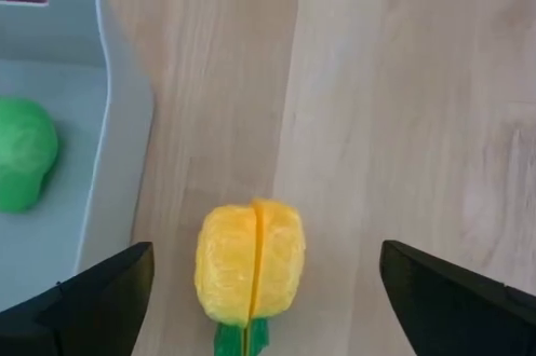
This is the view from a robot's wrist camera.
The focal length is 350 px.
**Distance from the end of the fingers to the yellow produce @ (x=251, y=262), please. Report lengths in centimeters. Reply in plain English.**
Measured from the fingertips, the yellow produce @ (x=251, y=262) is 3.0 cm away.

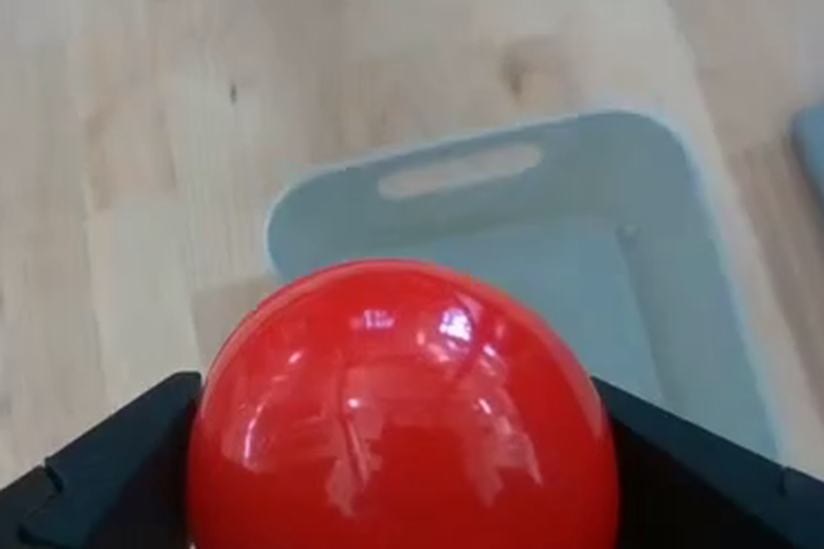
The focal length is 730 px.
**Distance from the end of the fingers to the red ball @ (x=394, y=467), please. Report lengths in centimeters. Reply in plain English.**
Measured from the fingertips, the red ball @ (x=394, y=467) is 3.7 cm away.

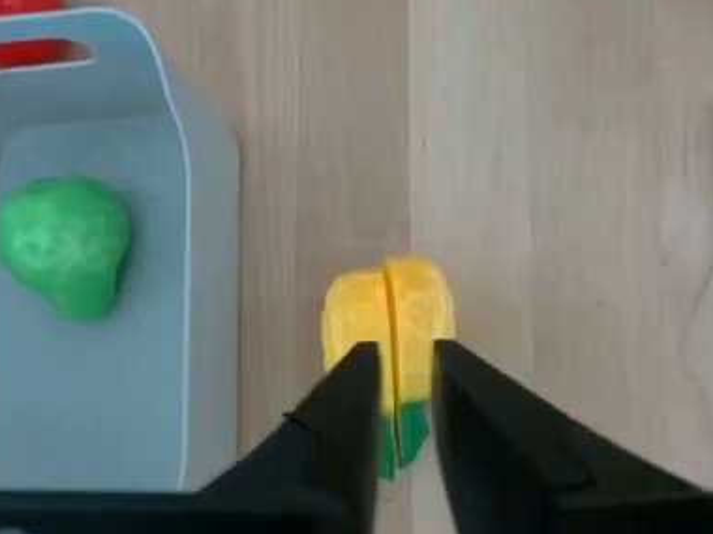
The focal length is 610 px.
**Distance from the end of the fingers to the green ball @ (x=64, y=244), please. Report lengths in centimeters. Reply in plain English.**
Measured from the fingertips, the green ball @ (x=64, y=244) is 16.6 cm away.

